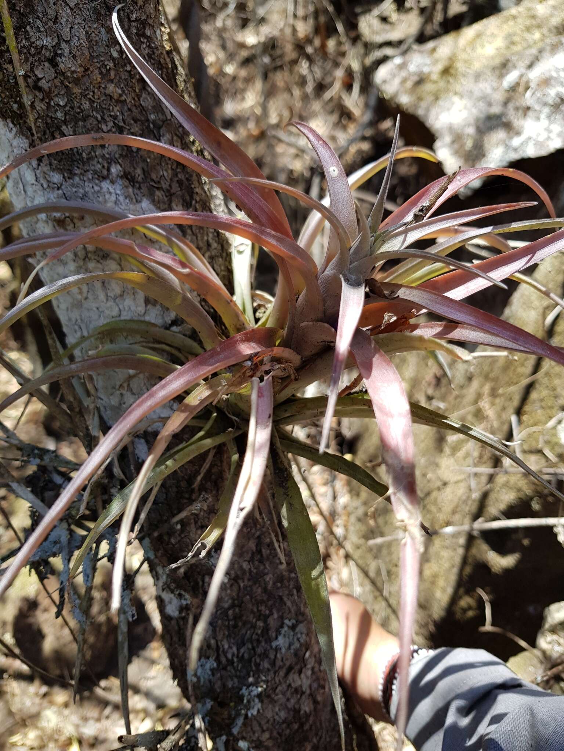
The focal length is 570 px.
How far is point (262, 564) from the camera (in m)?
0.65
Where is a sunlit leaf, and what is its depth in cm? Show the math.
Position in the image: (398, 486)
Edge pixels: (365, 333), (404, 729)
Size in pixels = √((404 − 365)² + (729 − 333)²) = 398 px
Real size ≈ 25.9 cm
Depth = focal length × real size / size in pixels = 570 × 25.9 / 398 = 37.1 cm
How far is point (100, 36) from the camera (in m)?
0.51
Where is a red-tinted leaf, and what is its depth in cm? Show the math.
Position in the image: (240, 499)
Edge pixels: (192, 673), (271, 380)
Size in pixels = √((271 − 192)² + (673 − 380)²) = 303 px
Real size ≈ 21.5 cm
Depth = focal length × real size / size in pixels = 570 × 21.5 / 303 = 40.4 cm
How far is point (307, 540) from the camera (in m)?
0.53
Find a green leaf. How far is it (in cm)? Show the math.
Position in the image: (152, 481)
Edge pixels: (69, 574), (239, 430)
Size in pixels = √((239 − 69)² + (574 − 430)²) = 223 px
Real size ≈ 19.5 cm
Depth = focal length × real size / size in pixels = 570 × 19.5 / 223 = 49.8 cm
